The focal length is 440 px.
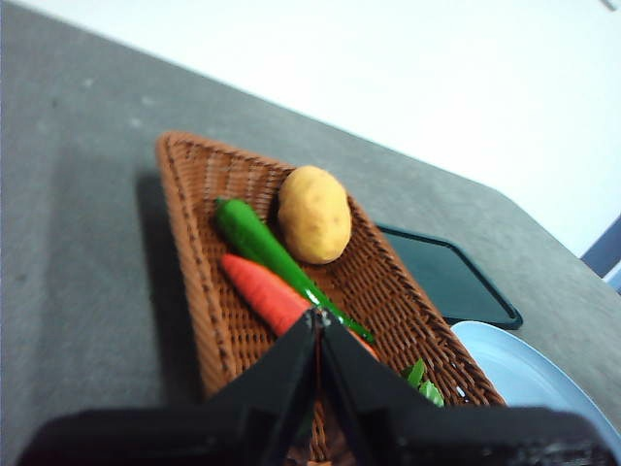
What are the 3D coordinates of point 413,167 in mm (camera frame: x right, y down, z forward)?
(201, -138, 923)

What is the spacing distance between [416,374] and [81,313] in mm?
207

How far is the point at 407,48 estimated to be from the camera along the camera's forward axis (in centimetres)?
80.2

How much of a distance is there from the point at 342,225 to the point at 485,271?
14.06 inches

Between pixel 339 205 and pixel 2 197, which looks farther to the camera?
pixel 339 205

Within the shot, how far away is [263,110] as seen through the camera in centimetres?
72.3

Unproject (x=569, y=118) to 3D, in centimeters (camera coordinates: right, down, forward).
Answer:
(61.7, -28.2, 108.8)

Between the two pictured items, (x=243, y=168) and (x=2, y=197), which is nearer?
(x=2, y=197)

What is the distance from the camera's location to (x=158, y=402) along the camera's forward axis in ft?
0.76

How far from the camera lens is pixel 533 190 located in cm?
122.7

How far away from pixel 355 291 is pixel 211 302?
17.7 centimetres

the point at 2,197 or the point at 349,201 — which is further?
the point at 349,201

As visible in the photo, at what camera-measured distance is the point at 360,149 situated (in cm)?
82.3

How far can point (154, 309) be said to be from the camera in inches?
11.05

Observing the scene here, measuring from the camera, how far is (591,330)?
26.60 inches

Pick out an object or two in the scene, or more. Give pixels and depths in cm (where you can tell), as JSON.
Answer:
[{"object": "brown wicker basket", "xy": [195, 194]}, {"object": "carrot", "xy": [264, 292], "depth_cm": 29.6}, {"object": "long green pepper", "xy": [257, 244], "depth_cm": 33.8}]

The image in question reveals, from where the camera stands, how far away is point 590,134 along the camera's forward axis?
1154 millimetres

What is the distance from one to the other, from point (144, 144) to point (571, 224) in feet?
4.56
